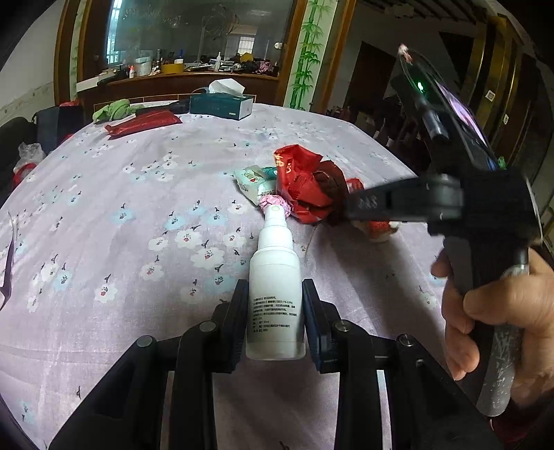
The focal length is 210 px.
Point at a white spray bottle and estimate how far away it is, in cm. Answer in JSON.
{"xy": [275, 256], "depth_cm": 11.5}
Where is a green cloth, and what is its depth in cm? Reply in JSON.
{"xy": [113, 110], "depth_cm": 37.4}
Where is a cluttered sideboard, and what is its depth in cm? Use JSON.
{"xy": [180, 74], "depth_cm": 74.9}
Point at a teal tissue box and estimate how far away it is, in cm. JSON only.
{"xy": [222, 104], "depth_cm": 43.7}
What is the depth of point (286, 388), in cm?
10.6
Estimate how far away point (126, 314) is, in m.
0.116
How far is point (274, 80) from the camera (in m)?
0.897
